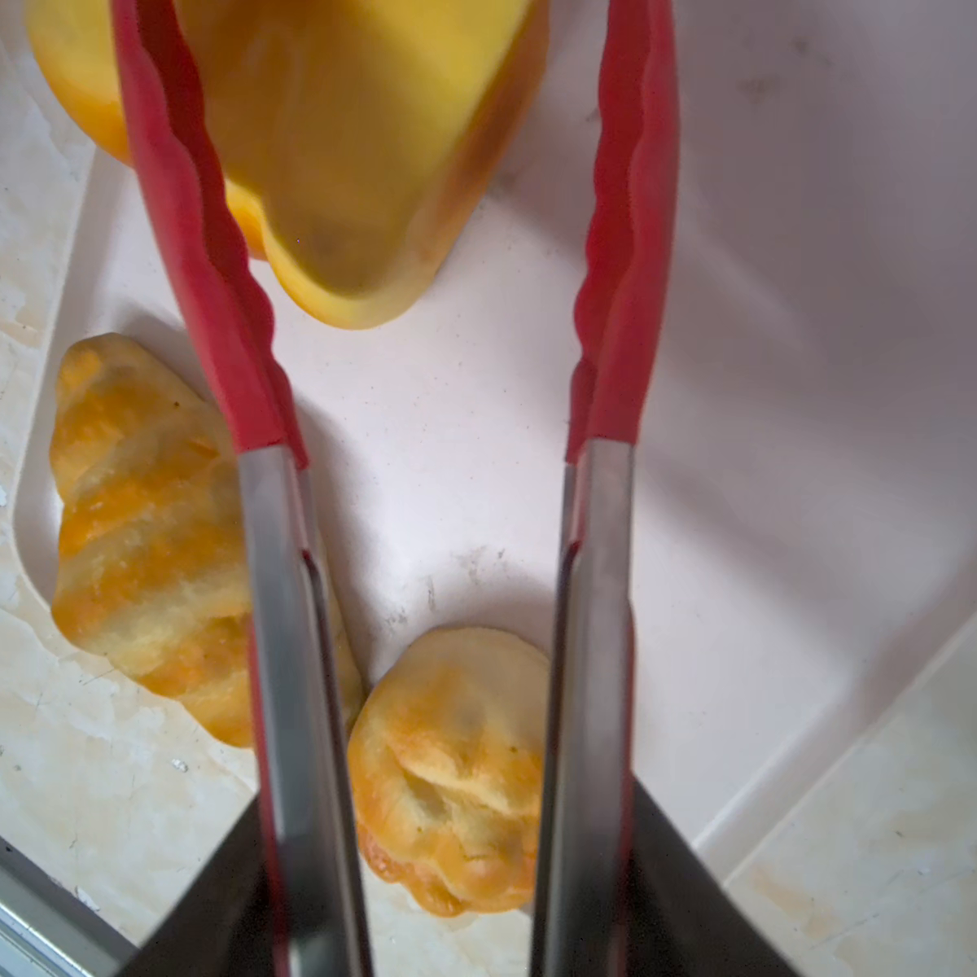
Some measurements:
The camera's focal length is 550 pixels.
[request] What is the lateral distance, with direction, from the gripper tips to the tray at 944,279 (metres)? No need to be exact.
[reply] right by 0.12 metres
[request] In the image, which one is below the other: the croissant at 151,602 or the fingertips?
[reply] the fingertips
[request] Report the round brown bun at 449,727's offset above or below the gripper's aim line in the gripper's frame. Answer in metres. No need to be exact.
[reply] down by 0.03 metres
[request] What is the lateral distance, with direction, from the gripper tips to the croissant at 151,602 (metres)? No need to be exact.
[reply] left by 0.08 metres
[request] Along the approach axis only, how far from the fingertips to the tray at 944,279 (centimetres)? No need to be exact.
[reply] around 8 centimetres
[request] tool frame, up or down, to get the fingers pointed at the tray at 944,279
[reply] up
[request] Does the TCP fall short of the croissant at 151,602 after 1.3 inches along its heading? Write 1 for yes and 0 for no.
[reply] 1
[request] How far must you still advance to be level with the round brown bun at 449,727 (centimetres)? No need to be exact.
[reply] around 4 centimetres
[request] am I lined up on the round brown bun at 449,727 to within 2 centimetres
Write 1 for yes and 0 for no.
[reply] 0
